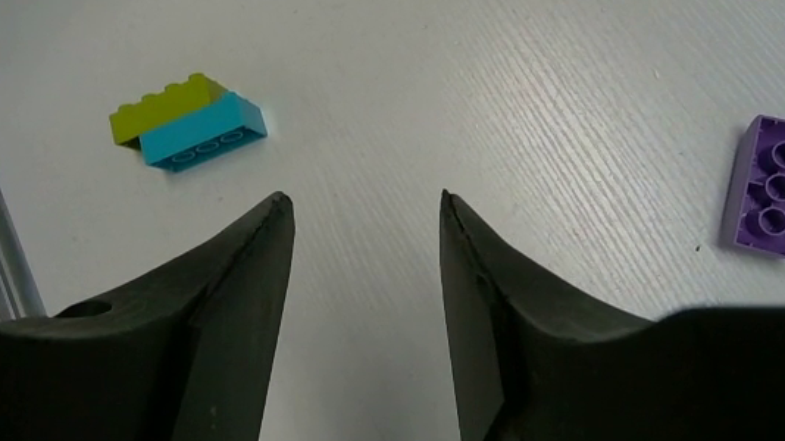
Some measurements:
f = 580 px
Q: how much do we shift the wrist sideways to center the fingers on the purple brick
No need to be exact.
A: Close to 18 cm right.
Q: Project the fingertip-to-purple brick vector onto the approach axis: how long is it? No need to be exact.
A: Approximately 7 cm.
